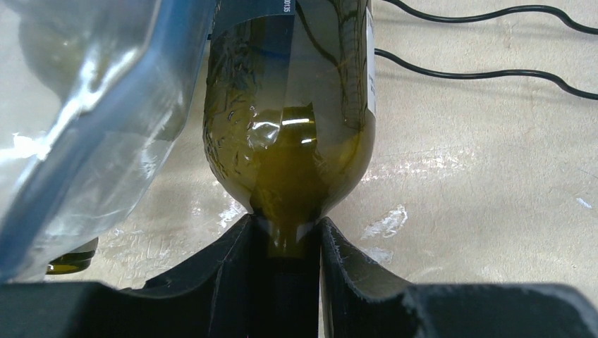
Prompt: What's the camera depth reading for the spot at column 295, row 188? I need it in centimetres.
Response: About 11.1 cm.

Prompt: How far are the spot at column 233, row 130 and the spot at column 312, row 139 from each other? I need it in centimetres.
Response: The distance is about 2.9 cm.

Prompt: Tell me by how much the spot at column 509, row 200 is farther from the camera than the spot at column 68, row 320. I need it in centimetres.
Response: Something like 15.2 cm.

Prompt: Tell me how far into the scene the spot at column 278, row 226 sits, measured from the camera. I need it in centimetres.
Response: Estimated at 11.6 cm.

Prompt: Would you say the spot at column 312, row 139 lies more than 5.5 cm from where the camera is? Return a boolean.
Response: true

